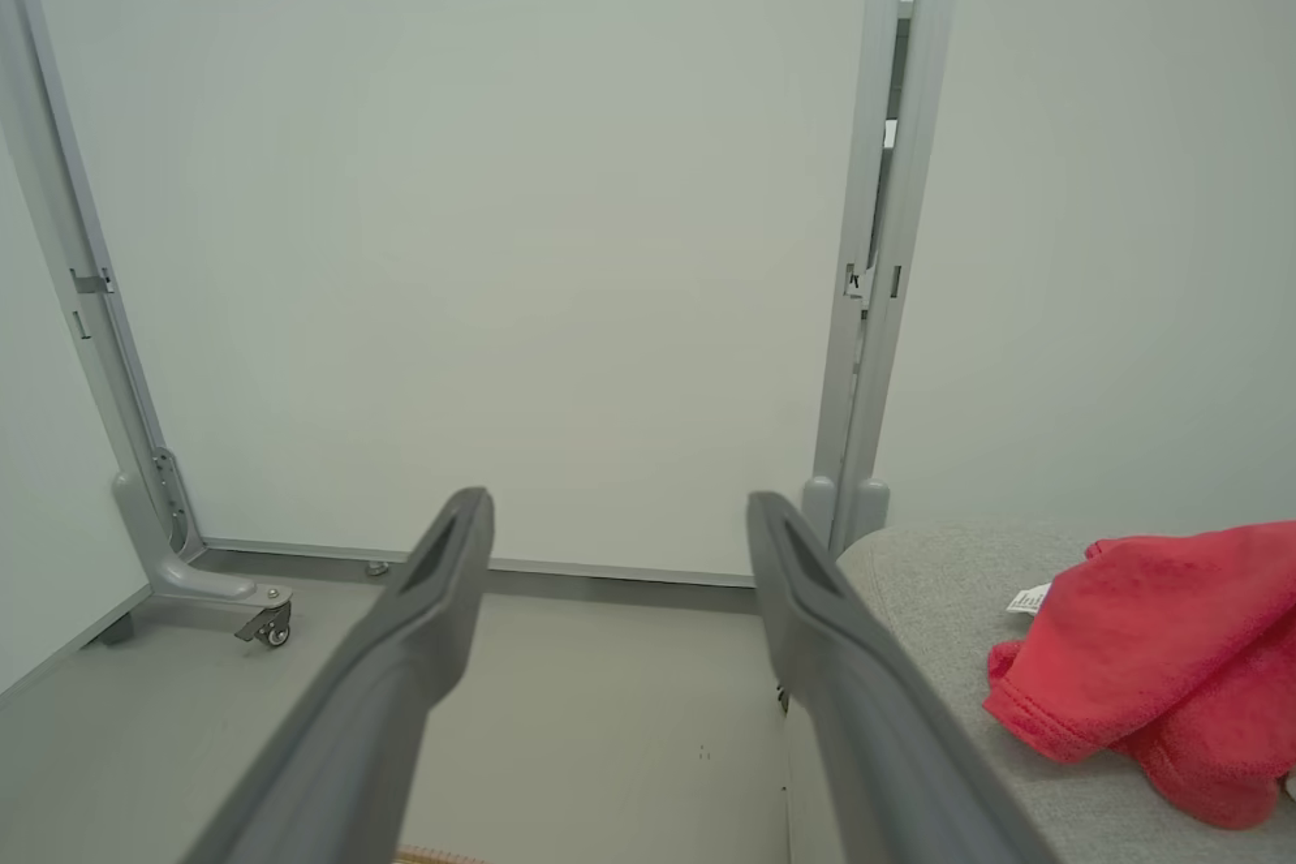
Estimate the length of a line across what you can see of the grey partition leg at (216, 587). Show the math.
Real span ~ 27.4 cm
Edge pixels: (124, 520), (287, 638)
Span in pixels = sqrt((287 - 124)**2 + (638 - 520)**2) = 201 px
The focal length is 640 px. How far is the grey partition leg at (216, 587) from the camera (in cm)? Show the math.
Distance = focal length * real span / span in pixels = 640 * 27.4 / 201 = 87.2 cm
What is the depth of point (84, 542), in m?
0.81
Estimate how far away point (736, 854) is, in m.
0.61
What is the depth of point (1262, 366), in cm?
67.6
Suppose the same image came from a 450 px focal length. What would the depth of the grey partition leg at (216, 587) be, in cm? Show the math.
Distance = focal length * real span / span in pixels = 450 * 27.4 / 201 = 61.3 cm
